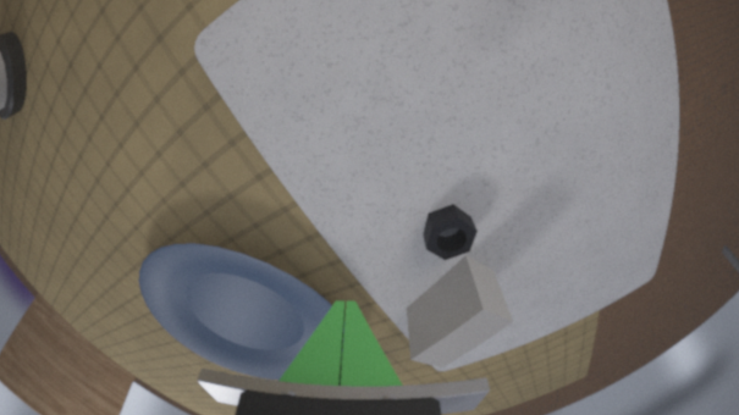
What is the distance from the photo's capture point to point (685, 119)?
0.77 meters

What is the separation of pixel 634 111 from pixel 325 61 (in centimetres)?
21.9

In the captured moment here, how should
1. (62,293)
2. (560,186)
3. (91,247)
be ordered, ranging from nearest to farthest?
(560,186), (91,247), (62,293)

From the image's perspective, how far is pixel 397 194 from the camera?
0.19 m

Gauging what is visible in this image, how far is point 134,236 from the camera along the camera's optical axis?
222 mm

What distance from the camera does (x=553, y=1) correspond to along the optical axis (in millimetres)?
120

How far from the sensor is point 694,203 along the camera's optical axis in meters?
1.02

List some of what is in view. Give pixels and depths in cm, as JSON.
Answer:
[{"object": "plate", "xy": [231, 306], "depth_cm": 26.2}, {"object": "nut", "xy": [453, 241], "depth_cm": 20.6}, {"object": "block", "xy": [456, 314], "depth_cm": 19.8}]

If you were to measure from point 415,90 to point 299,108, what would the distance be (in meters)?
0.07

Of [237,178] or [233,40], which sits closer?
[233,40]

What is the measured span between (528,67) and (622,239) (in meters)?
0.20

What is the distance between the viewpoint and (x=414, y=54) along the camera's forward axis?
0.14 meters

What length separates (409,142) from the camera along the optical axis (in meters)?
0.17

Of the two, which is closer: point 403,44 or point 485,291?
point 403,44

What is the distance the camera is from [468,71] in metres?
0.15

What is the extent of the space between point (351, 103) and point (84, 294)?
0.48m

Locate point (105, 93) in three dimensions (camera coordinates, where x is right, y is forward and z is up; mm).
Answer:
(-196, 148, 84)

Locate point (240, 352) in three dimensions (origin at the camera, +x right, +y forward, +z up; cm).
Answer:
(-15.6, 30.7, -17.4)
